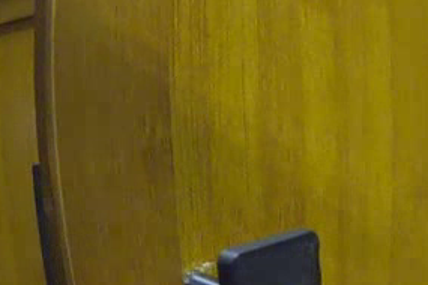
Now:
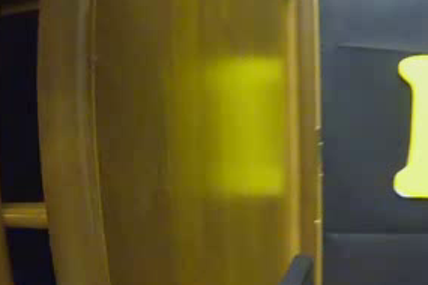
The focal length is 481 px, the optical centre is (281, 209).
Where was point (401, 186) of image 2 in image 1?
out of view
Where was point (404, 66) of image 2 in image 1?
out of view
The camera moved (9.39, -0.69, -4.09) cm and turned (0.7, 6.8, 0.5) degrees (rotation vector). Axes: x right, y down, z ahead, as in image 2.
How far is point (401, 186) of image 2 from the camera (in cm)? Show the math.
Same point in image 1: out of view, so can't triangulate
Depth ≈ 98.3 cm
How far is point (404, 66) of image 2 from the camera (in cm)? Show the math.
Same point in image 1: out of view, so can't triangulate
Depth ≈ 92.0 cm
